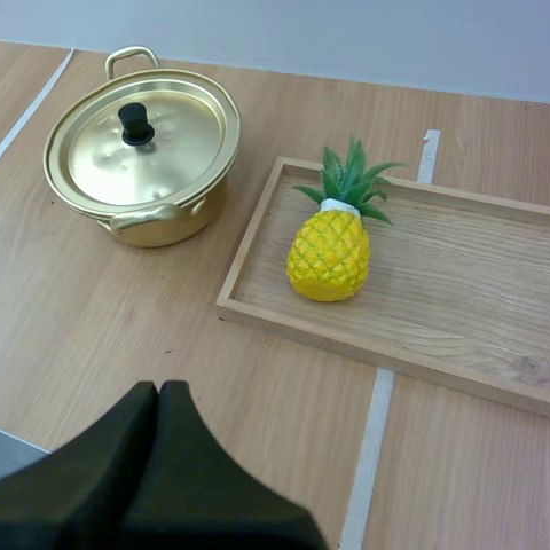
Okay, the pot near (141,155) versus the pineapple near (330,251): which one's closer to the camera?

the pineapple

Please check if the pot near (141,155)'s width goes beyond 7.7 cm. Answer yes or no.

yes

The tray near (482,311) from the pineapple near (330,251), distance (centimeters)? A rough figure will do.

13 cm

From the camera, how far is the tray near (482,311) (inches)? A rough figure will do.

13 in

